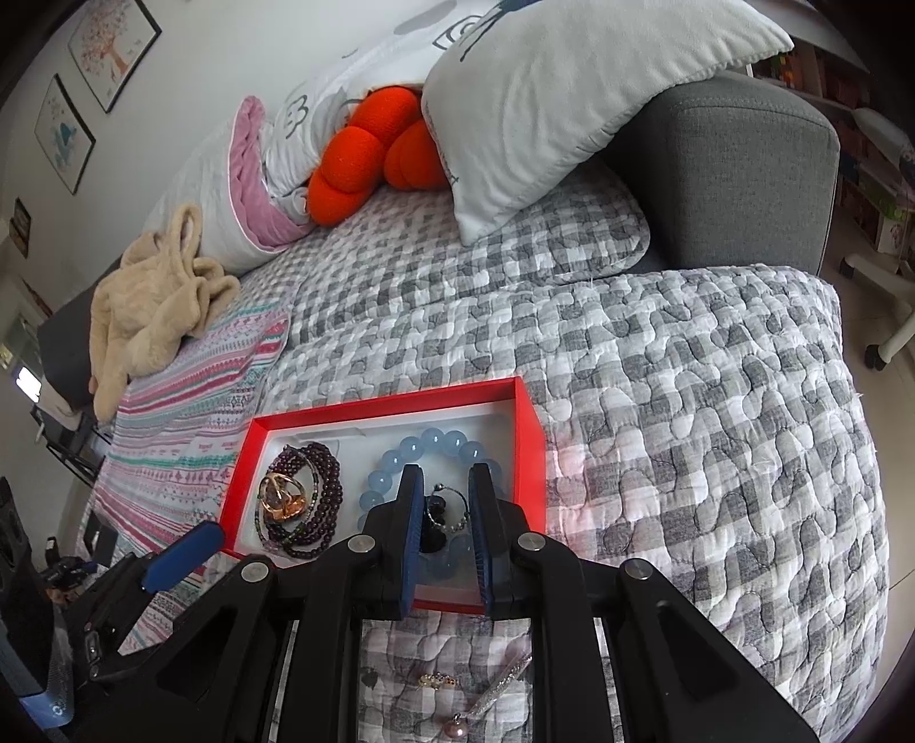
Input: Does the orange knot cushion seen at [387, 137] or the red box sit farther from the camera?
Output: orange knot cushion
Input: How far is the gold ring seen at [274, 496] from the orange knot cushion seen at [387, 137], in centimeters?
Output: 59.8
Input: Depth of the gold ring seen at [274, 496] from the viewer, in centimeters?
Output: 18.7
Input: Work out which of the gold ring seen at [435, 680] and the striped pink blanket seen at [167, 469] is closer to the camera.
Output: gold ring
